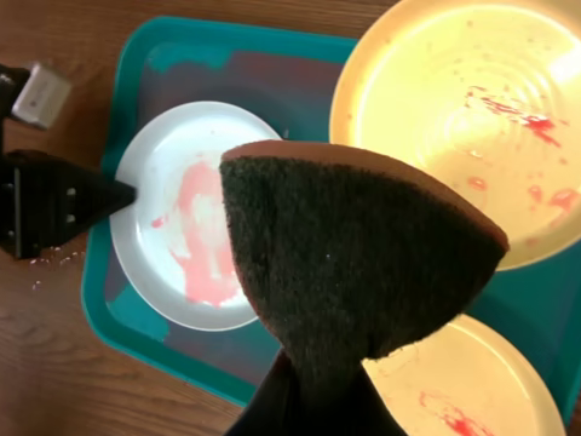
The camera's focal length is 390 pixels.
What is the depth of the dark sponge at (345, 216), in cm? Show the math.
True size ≈ 4.4 cm
Edge pixels: (301, 143), (419, 338)
Size in the image = sqrt((419 - 301)^2 + (338 - 143)^2) = 228 px
Distance = focal length * true size / size in the image = 390 * 4.4 / 228 = 7.5 cm
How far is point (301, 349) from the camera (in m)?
0.075
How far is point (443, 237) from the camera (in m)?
0.072
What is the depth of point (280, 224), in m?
0.073
